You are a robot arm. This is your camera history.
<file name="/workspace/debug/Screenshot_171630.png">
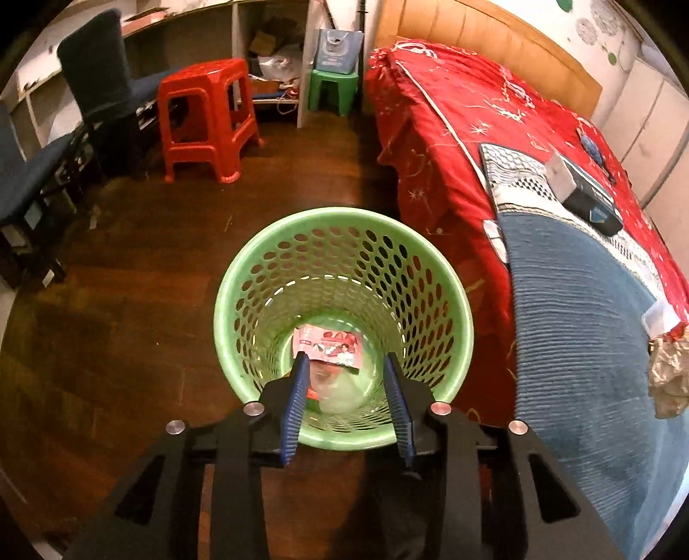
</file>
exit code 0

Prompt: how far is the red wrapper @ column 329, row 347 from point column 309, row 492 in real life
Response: 36.9 cm.

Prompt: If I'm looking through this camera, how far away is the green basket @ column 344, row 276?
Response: 43.0 cm.

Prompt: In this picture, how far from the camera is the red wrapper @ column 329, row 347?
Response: 46.0 cm.

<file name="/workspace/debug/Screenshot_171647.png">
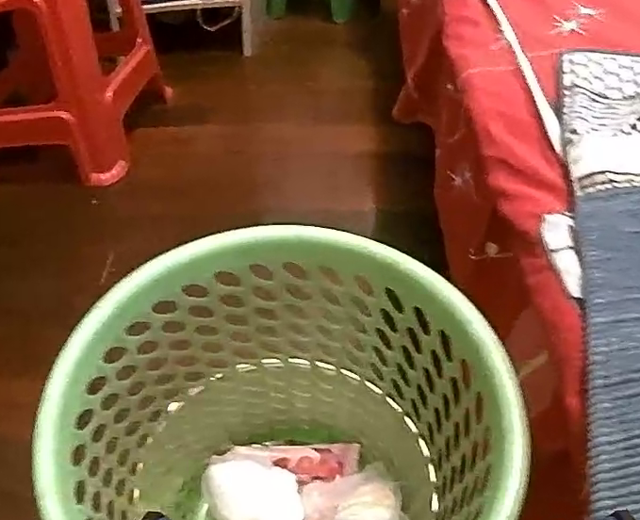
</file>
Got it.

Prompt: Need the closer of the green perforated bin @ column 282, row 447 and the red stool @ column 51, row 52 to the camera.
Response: The green perforated bin.

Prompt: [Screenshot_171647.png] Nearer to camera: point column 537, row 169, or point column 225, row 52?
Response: Point column 537, row 169.

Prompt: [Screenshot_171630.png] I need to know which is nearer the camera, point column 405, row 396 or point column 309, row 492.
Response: Point column 405, row 396.

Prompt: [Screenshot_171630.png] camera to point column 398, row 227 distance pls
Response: 31.8 cm.

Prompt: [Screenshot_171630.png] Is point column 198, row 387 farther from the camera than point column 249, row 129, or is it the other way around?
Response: Point column 249, row 129.

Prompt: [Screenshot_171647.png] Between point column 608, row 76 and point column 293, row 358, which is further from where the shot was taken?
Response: Point column 293, row 358.

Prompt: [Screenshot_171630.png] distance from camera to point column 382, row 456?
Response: 53.2 cm.

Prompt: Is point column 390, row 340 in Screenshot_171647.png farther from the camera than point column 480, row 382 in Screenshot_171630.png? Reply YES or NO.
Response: YES.

